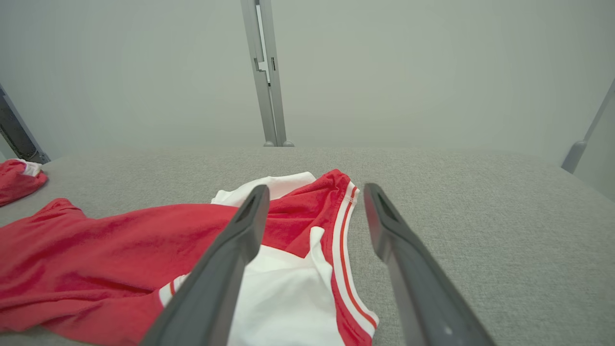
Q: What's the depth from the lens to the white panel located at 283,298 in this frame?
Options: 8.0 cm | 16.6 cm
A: 16.6 cm
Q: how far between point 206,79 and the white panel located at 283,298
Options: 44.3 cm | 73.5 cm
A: 73.5 cm
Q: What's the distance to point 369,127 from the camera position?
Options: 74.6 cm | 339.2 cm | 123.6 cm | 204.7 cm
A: 74.6 cm
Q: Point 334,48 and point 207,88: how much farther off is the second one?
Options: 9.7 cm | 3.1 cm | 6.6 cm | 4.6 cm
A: 9.7 cm
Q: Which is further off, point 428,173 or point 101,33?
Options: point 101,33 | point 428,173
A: point 101,33
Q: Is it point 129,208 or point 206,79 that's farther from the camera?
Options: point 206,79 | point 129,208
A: point 206,79
